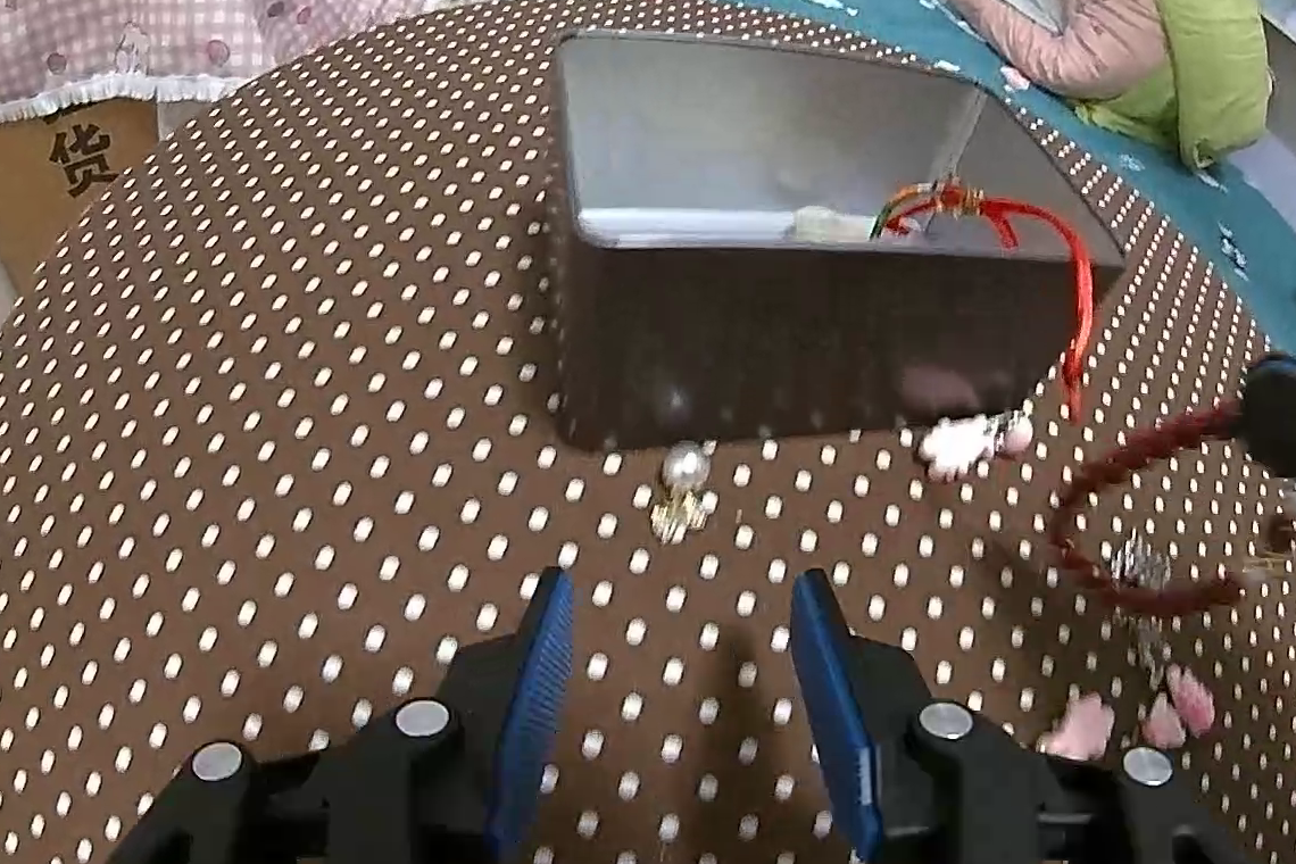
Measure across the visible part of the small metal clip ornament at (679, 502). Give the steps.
Real size ≈ 2.4 cm
Endpoints: (679, 443), (679, 542)
Apparent size = 542 - 443 = 99 px
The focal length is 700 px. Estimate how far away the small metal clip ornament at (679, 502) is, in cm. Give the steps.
Distance = focal length · real size / apparent size = 700 · 2.4 / 99 = 17.0 cm
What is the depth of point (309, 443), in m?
0.160
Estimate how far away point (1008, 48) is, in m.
1.125
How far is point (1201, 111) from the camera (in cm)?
94.4
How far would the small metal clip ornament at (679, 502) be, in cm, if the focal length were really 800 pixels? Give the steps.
Distance = focal length · real size / apparent size = 800 · 2.4 / 99 = 19.4 cm
